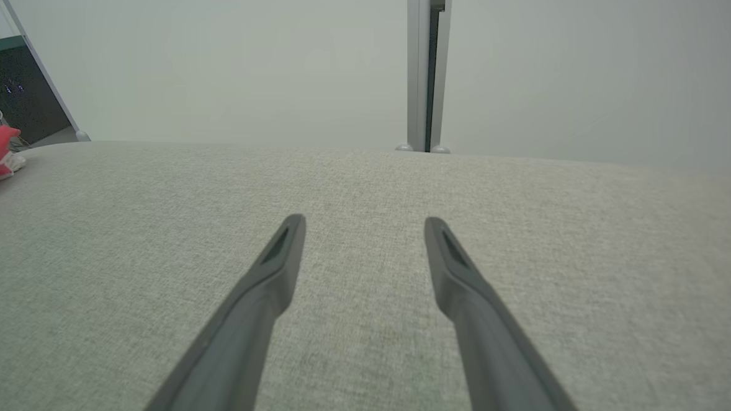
Which would the camera see as farther away: the spot at pixel column 76, row 112 or the spot at pixel column 293, row 165?

spot at pixel column 76, row 112

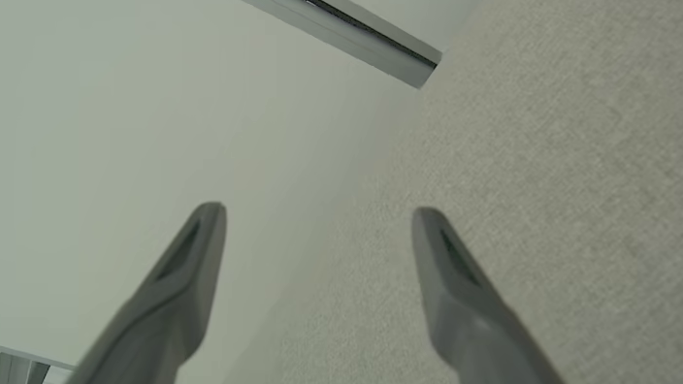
Which would the camera see as farther away: the spot at pixel column 48, row 11 or the spot at pixel column 591, row 300?

spot at pixel column 48, row 11

